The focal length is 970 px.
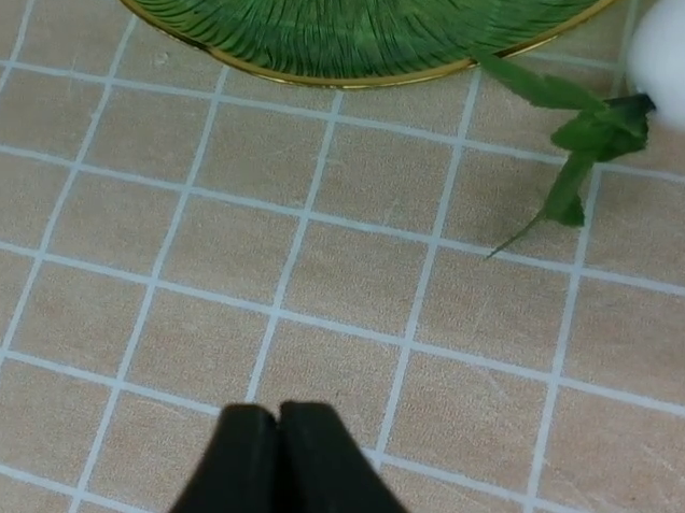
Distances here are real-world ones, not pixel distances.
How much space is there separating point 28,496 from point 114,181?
12.2cm

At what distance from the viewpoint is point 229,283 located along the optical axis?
0.35m

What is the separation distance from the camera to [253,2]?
15.53 inches

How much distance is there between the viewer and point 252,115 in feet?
1.23

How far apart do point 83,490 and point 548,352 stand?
16.5 cm

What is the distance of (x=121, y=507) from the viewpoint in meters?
0.33

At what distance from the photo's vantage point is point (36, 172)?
38.1 centimetres

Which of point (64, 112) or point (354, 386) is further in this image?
point (64, 112)

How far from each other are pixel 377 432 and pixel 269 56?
14.9cm

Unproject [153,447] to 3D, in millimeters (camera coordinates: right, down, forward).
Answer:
(-66, 67, 337)

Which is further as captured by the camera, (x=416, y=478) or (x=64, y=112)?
(x=64, y=112)

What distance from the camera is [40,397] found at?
349 mm

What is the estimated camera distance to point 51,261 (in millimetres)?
367

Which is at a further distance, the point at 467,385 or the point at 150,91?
the point at 150,91

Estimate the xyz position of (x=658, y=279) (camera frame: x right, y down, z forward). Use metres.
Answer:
(0.104, 0.007, 0.337)

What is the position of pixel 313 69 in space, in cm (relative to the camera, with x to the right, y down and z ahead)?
(-1.1, -7.1, 36.9)

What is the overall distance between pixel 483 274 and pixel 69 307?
0.15 metres

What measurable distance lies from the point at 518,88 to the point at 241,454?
0.798 ft

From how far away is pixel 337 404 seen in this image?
1.097 feet

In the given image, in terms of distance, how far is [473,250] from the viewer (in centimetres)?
34.9

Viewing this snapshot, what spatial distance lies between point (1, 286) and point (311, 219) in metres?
0.12
